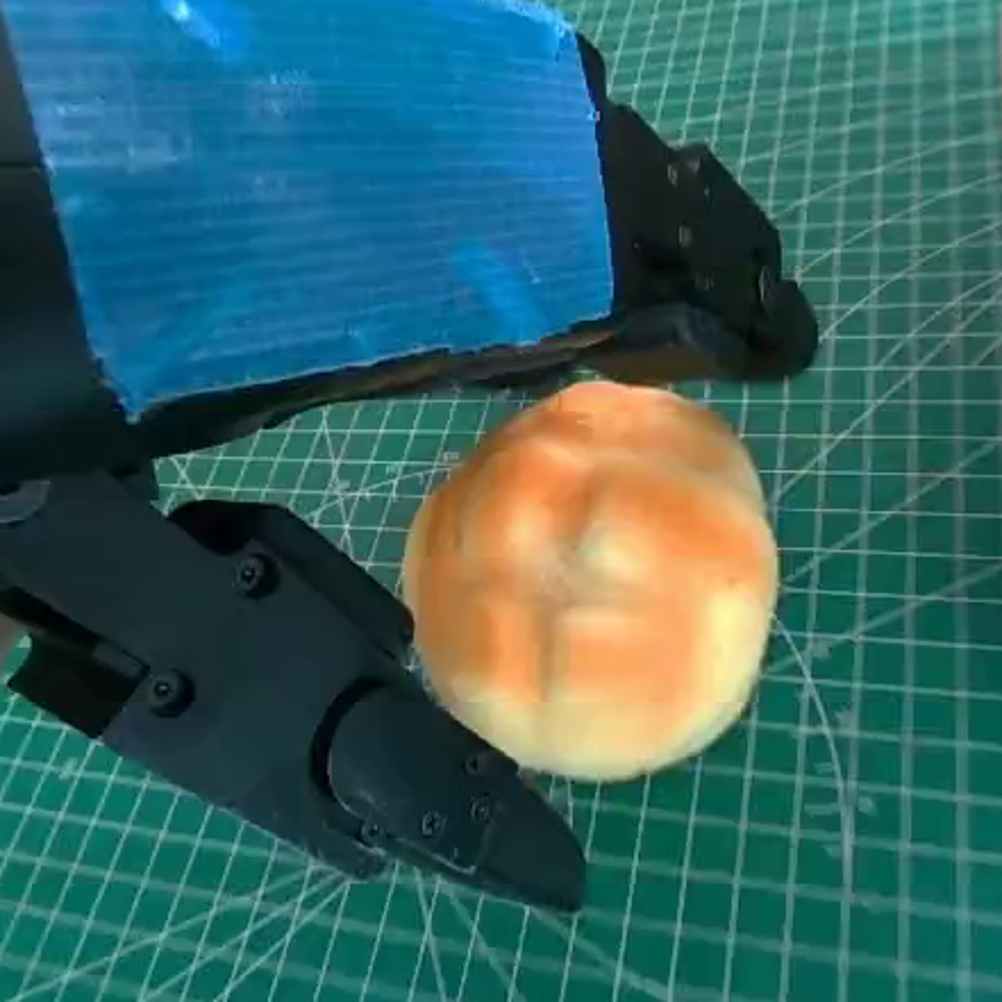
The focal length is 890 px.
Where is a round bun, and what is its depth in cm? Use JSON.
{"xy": [594, 575], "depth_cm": 15.0}
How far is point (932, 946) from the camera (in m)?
0.15
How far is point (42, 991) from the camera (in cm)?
18.3
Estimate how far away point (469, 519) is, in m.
0.16
